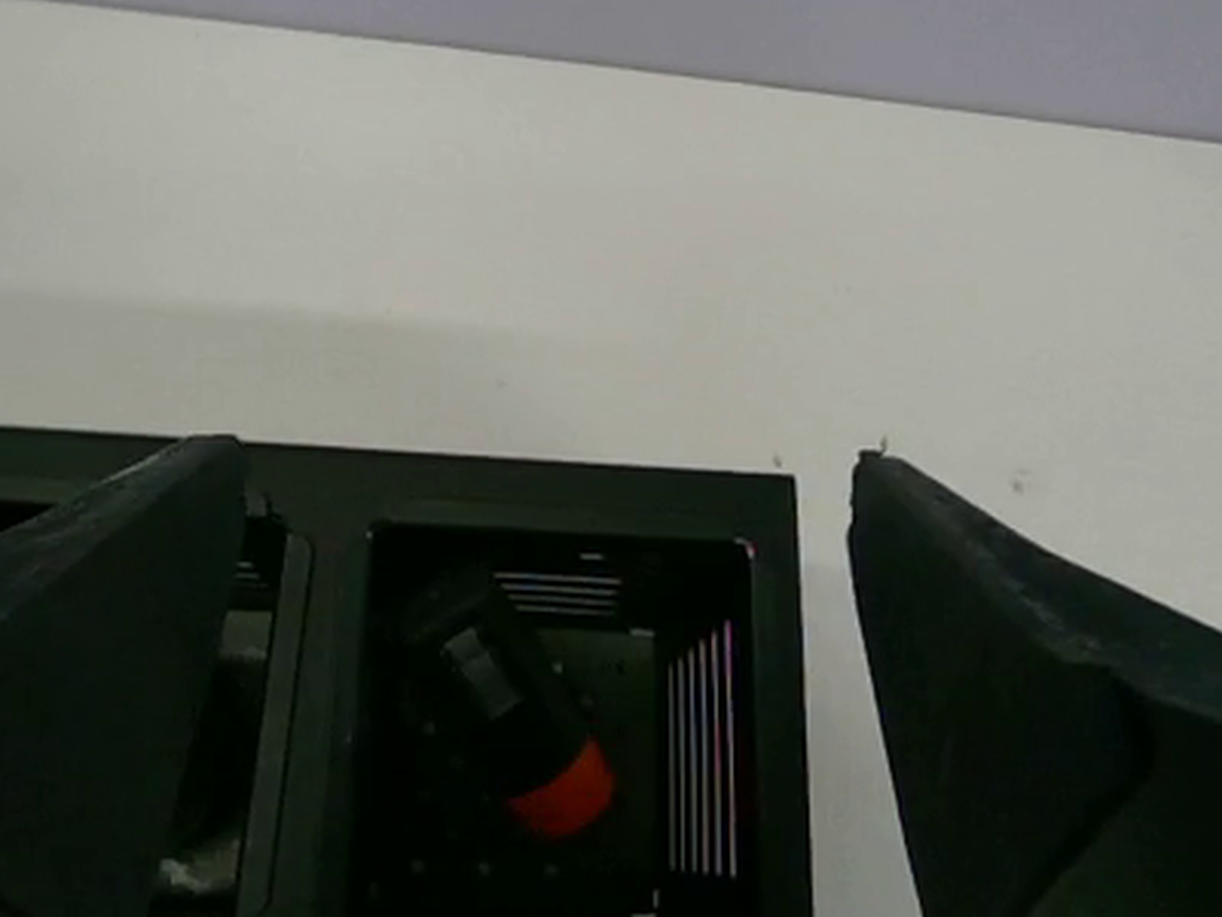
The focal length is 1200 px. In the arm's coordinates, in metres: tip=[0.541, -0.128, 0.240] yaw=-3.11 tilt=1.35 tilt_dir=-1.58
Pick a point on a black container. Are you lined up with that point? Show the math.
Black container: pixel (358, 900)
Spot straight below the gripper: (480, 661)
Gap right in the image ~ -0.020 m
Gap up in the image ~ -0.045 m
Image right, in the arm's axes = (cos(yaw), sin(yaw)) = (cos(-3.11), sin(-3.11)) = (-1.000, -0.032)
Image up, in the arm's axes = (-sin(yaw), cos(yaw)) = (0.032, -1.000)
Move = gap right * image right + gap up * image up = -0.020 * (-1.000, -0.032) + (-0.045) * (0.032, -1.000) = (0.019, 0.046) m
New position = tip + move = (0.541, -0.128) + (0.019, 0.046) = (0.560, -0.082) m
Length of the move = sqrt(0.019**2 + 0.046**2) = 0.050 m
Lined up (within 0.02 m)? 0.050 >= 0.02, so no
